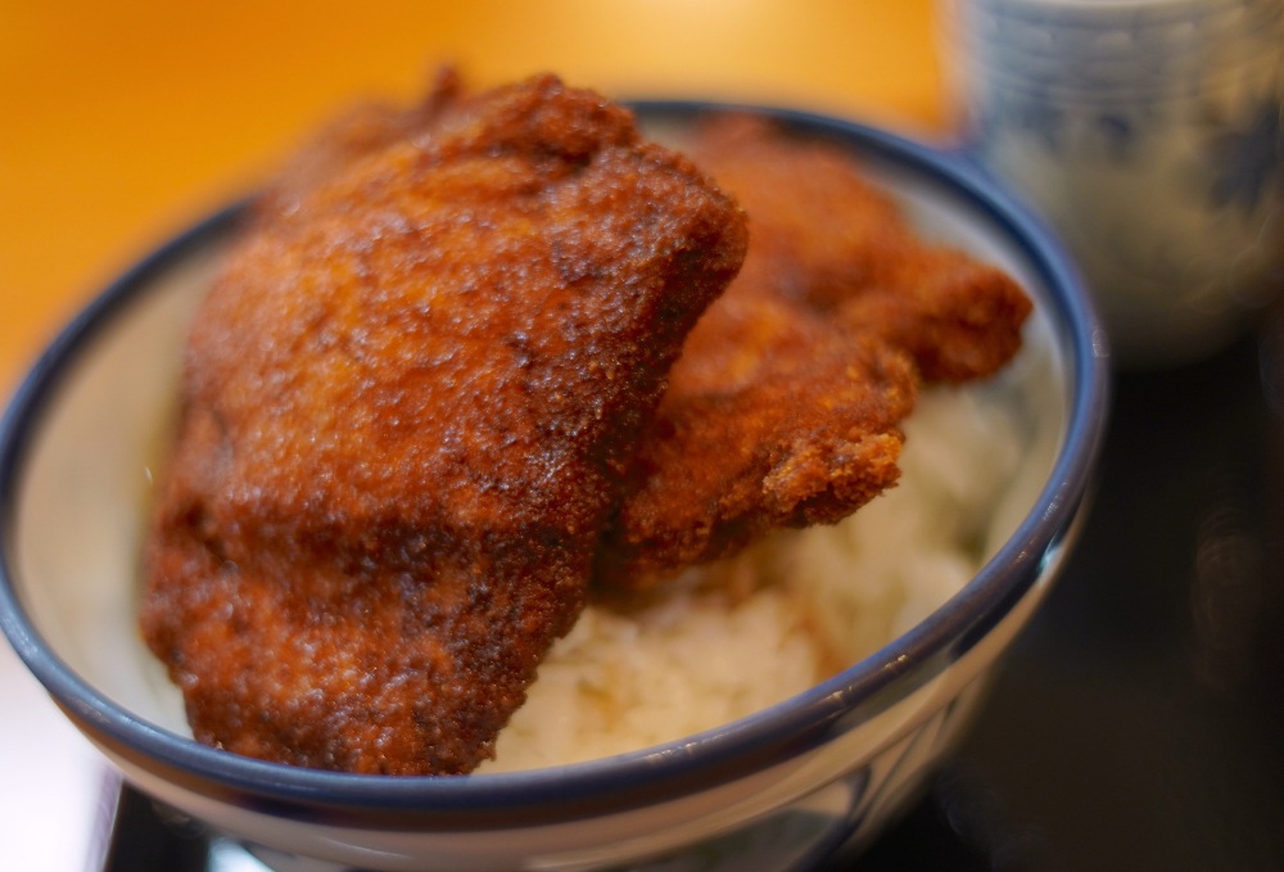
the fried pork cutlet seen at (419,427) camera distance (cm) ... 22.0
